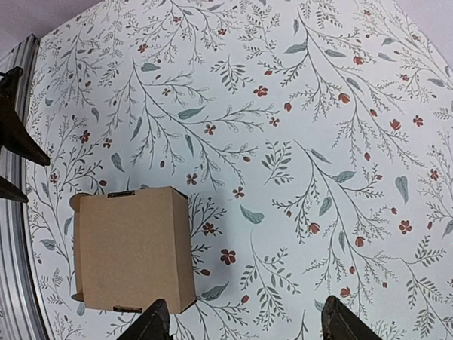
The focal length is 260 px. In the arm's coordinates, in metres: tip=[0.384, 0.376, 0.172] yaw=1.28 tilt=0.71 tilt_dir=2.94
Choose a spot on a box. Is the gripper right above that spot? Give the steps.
Box: pixel (133, 261)
Where the gripper would land: (257, 274)
Offset right in the image ≈ -0.106 m
Offset up in the image ≈ 0.014 m
Image right, in the arm's axes = (cos(yaw), sin(yaw)) = (cos(1.28), sin(1.28)) = (0.287, 0.958)
Image up, in the arm's axes = (-sin(yaw), cos(yaw)) = (-0.958, 0.287)
Move = offset right × image right + offset up × image up = -0.106 × (0.287, 0.958) + 0.014 × (-0.958, 0.287) = (-0.044, -0.098) m
New position = tip + move = (0.384, 0.376) + (-0.044, -0.098) = (0.340, 0.278) m
Length of the move = √((-0.044)² + (-0.098)²) = 0.107 m
Lined up (within 0.02 m)? 0.107 ≥ 0.02, so no
